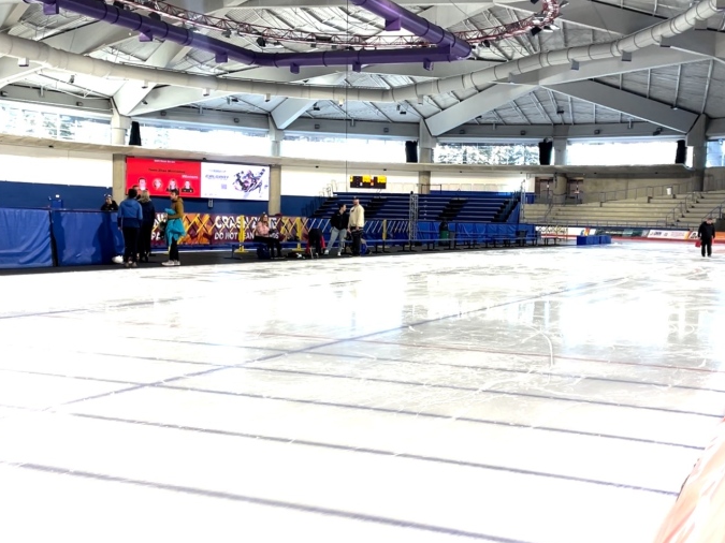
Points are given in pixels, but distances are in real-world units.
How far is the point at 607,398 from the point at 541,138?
42011mm

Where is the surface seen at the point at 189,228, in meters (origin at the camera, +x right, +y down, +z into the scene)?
(-4.78, -1.21, 20.87)

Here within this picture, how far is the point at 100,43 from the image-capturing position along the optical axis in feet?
88.1

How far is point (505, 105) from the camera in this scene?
42.1 metres

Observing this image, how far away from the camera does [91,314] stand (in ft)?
23.5

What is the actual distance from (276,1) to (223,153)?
16.2 metres

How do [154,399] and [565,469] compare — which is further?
[154,399]

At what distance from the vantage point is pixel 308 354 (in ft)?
17.0

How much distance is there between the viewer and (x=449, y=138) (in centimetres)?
4497

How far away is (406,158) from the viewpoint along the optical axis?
146 feet

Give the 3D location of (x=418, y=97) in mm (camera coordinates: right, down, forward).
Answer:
(2688, -8319, 34716)

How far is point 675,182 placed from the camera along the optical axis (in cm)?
4103

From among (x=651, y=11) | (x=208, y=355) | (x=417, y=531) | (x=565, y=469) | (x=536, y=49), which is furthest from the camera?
(x=536, y=49)

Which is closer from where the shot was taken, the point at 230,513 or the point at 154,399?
the point at 230,513

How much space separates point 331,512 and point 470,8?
72.1 ft

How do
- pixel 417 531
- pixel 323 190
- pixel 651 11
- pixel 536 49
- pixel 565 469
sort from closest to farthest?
pixel 417 531
pixel 565 469
pixel 651 11
pixel 536 49
pixel 323 190

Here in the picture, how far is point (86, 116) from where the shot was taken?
37.7 m

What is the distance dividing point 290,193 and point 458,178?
1032 cm

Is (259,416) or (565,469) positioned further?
(259,416)

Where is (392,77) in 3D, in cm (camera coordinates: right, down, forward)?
(154, -971, 3664)

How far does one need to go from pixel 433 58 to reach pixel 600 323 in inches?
659

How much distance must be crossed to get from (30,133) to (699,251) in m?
30.3

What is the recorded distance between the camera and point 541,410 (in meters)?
3.63
